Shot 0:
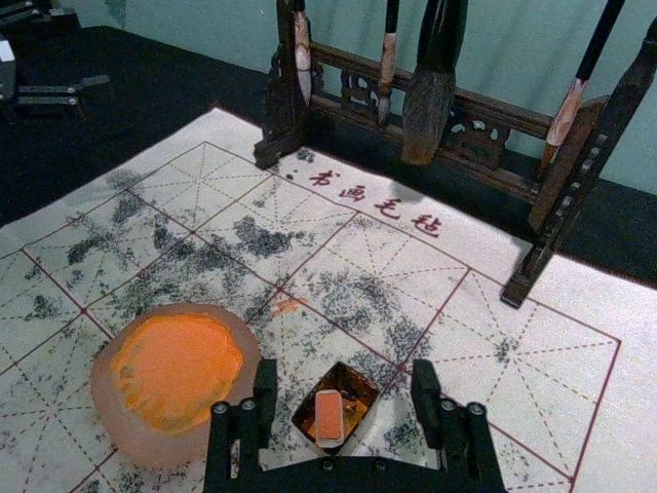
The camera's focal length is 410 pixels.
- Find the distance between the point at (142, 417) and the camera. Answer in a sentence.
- That's 0.218 m.
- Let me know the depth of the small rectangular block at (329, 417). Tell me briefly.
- Somewhere near 0.158 m.
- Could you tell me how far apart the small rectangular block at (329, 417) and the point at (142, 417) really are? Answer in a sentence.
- That's roughly 0.120 m.
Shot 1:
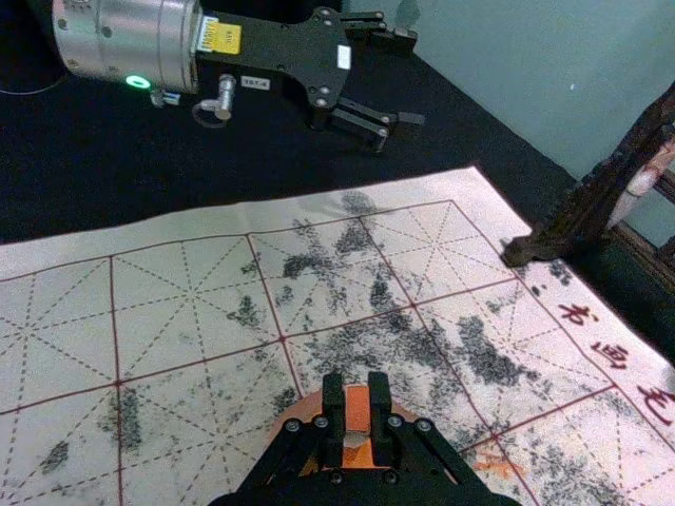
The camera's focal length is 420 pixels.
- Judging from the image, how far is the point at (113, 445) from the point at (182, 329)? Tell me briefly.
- Around 0.075 m.
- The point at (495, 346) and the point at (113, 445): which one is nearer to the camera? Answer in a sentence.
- The closer one is the point at (113, 445).
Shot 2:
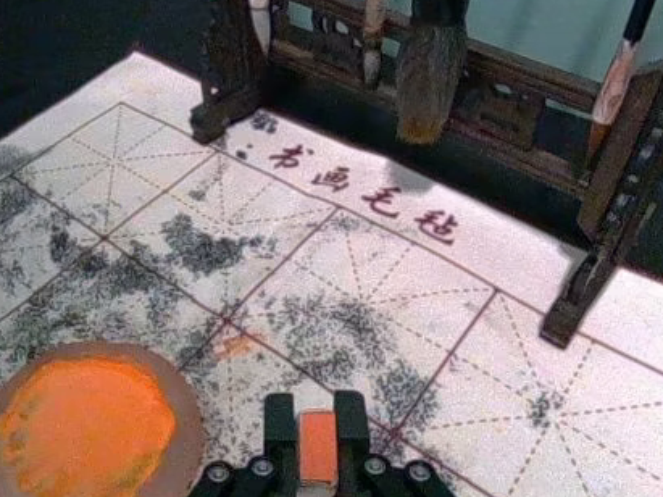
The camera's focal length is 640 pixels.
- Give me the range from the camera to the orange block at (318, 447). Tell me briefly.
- Roughly 0.158 m.
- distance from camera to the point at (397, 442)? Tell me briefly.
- 0.282 m.
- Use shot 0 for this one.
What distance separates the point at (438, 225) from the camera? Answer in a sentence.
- It's about 0.325 m away.
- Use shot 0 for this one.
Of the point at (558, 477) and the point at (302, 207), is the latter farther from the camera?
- Yes.
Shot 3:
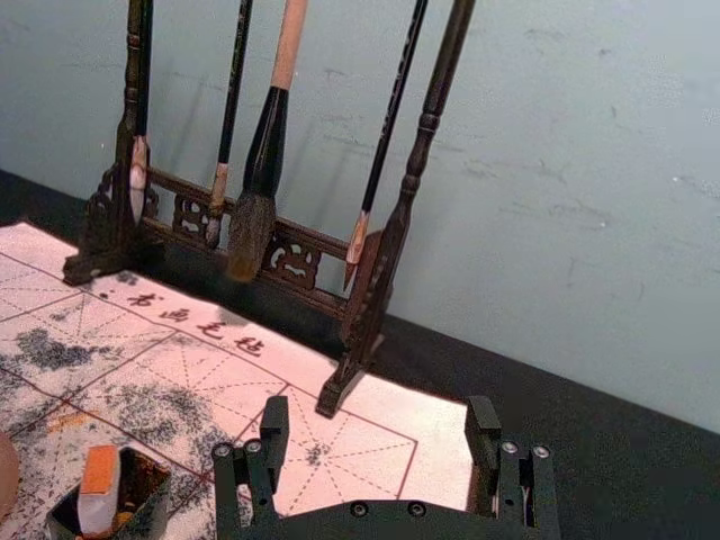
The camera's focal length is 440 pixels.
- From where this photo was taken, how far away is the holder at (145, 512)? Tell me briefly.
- Estimated at 0.178 m.
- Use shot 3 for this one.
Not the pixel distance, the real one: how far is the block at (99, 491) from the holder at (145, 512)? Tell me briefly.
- Looks like 0.042 m.
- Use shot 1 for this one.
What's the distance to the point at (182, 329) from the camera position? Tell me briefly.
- About 0.266 m from the camera.
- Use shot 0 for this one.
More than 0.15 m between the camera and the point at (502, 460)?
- Yes.
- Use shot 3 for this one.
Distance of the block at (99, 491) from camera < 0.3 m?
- Yes.
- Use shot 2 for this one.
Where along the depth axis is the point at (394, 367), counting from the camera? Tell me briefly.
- Close to 0.306 m.
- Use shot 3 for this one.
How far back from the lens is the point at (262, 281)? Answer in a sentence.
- I'd estimate 0.355 m.
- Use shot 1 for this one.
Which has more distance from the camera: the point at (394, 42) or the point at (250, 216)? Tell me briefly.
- Looks like the point at (250, 216).
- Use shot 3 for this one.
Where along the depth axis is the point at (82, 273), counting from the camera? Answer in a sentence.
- Its depth is about 0.378 m.
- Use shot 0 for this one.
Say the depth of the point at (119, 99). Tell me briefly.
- Estimated at 0.507 m.
